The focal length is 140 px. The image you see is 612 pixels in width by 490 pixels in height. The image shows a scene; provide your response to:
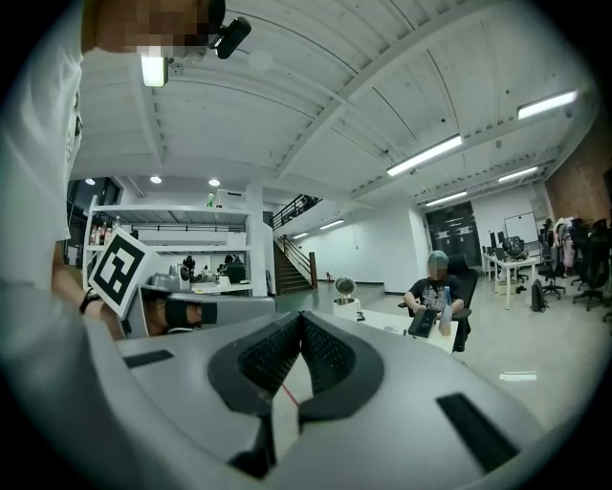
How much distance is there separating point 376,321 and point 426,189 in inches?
171.02

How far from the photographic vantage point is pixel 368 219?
14.600 feet

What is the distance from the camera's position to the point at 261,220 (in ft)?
7.08

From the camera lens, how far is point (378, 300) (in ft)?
11.59

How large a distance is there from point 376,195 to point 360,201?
20.06 inches

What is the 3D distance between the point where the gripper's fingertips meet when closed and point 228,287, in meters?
1.54

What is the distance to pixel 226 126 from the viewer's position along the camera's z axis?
1.38m

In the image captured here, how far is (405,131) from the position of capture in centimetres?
151.4

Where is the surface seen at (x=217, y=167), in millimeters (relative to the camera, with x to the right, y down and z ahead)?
(-1354, -1169, 1920)

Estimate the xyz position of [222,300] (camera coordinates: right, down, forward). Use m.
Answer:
(-0.077, 0.055, 0.120)

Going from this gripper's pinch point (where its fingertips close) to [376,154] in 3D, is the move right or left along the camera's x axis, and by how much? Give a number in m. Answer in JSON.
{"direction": "right", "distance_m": 1.239}

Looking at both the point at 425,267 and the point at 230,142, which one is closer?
the point at 230,142

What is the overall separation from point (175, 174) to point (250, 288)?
2.25 m

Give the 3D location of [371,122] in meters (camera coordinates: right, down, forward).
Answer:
(0.844, -1.494, 1.401)

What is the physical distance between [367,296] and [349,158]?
3.27 meters

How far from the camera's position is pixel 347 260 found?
16.813ft

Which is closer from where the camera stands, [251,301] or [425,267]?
[251,301]

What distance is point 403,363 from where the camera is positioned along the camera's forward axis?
0.04 m

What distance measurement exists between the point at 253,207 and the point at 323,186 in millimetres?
1693

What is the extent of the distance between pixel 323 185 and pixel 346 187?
0.61 m

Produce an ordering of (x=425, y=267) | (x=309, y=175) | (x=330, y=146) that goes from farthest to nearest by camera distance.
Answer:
(x=425, y=267) → (x=309, y=175) → (x=330, y=146)

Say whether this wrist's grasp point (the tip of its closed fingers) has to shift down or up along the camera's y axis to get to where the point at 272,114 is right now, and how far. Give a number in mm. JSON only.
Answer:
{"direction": "up", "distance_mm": 1549}

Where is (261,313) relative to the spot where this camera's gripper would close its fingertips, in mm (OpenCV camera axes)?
(-37, 21, 32)

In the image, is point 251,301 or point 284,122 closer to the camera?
point 251,301

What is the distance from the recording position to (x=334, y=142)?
1.86 meters

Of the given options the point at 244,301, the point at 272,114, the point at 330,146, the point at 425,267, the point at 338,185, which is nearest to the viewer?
the point at 244,301

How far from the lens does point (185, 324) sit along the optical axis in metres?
0.10
